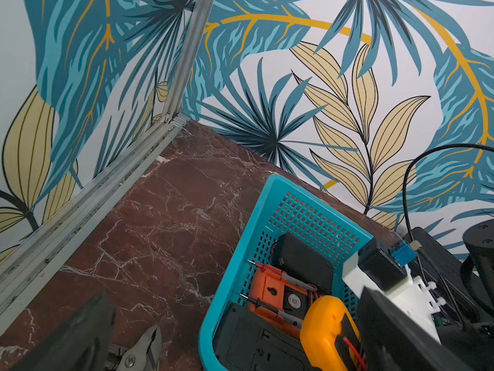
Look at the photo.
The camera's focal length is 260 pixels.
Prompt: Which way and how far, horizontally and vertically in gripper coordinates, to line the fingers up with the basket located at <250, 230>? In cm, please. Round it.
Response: Right by 2 cm, down by 18 cm

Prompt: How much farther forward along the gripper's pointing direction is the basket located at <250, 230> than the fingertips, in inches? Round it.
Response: About 9 in

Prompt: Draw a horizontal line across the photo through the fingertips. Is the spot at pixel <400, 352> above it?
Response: No

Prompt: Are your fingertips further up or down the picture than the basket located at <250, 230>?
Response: Down

